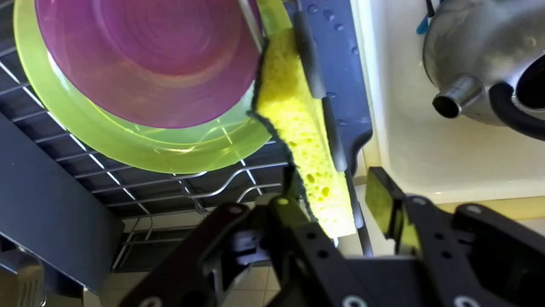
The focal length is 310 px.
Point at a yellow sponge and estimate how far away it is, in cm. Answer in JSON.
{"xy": [286, 105], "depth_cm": 13.8}
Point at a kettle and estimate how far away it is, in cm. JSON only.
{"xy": [485, 36], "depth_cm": 34.1}
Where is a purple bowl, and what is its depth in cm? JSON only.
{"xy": [158, 56], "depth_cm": 23.1}
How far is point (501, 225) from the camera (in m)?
0.11
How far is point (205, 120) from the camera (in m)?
0.21
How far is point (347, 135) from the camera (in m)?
0.33
